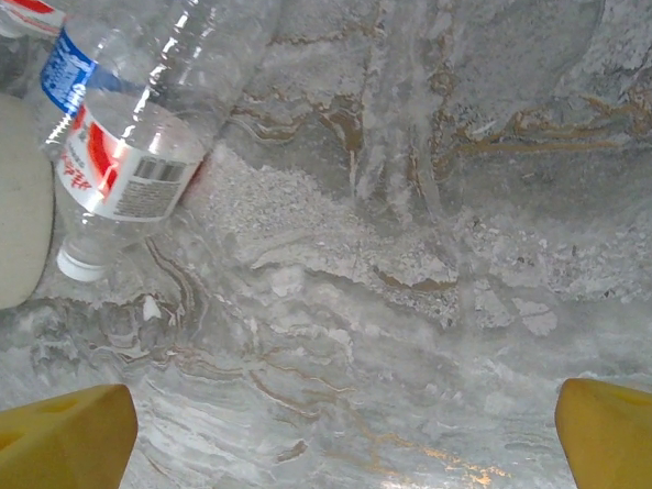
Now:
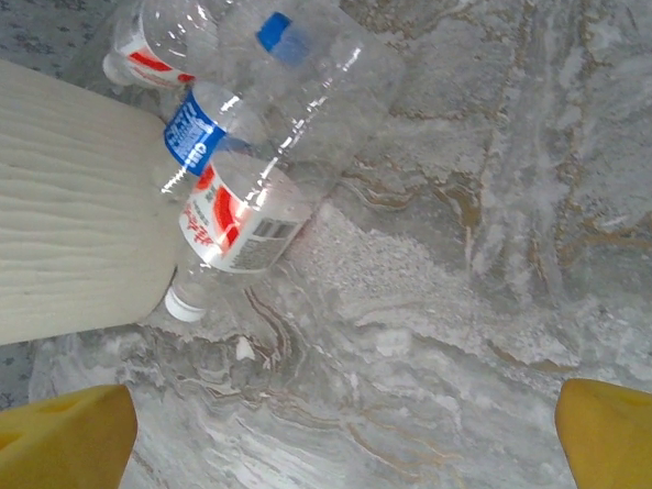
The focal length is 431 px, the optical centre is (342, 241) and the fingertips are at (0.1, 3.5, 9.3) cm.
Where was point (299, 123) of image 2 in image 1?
[179, 50]
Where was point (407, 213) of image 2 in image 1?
[295, 144]
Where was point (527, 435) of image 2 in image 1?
[412, 358]
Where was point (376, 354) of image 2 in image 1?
[272, 295]
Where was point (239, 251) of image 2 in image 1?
[121, 195]
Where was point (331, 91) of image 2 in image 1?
[213, 19]
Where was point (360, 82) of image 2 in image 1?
[243, 9]
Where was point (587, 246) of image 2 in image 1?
[460, 157]
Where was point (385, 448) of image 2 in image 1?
[285, 391]
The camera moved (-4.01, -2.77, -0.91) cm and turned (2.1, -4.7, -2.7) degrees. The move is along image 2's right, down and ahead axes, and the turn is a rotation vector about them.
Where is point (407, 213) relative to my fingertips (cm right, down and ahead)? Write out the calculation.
Same point in image 1: (295, 144)
Lens distortion: small
Corrected for the turn = (295, 144) rotated by (-2.1, 4.7, 2.7) degrees = (335, 160)
Parallax in x = 335 - 407 = -72 px
Pixels from centre = 335 - 342 = -7 px
Depth = (focal length * move right - pixels from centre * move ahead) / parallax = (431 * (-4.01) - (-7) * (-0.91)) / (-72) = (-1728.31 - 6.37) / (-72) = -1734.68 / (-72) = 24.1 cm
Right of the camera = (x - centre x) * depth / focal length = (407 - 342) * 24.1 / 431 = 3.6 cm
Down from the camera = (y - centre y) * depth / focal length = (213 - 241) * 24.1 / 431 = -1.6 cm
Offset = (right, down, depth) - fingertips = (3.6, -1.6, 24.1) - (0.1, 3.5, 9.3) = (3.5, -5.1, 14.8) cm
Would the fingertips close on that exact spot? no
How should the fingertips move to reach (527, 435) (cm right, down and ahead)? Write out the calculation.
Same point in image 1: (412, 358)
Lens distortion: small
Corrected for the turn = (412, 358) rotated by (-2.1, 4.7, 2.7) degrees = (444, 381)
Parallax in x = 444 - 527 = -83 px
Pixels from centre = 444 - 342 = 102 px
Depth = (focal length * move right - pixels from centre * move ahead) / parallax = (431 * (-4.01) - 102 * (-0.91)) / (-83) = (-1728.31 - (-92.82)) / (-83) = -1635.49 / (-83) = 19.7 cm
Right of the camera: about 8.6 cm
Down from the camera: about 9.1 cm
Offset = (right, down, depth) - fingertips = (8.6, 9.1, 19.7) - (0.1, 3.5, 9.3) = (8.5, 5.6, 10.4) cm
Would the fingertips close on that exact spot? no
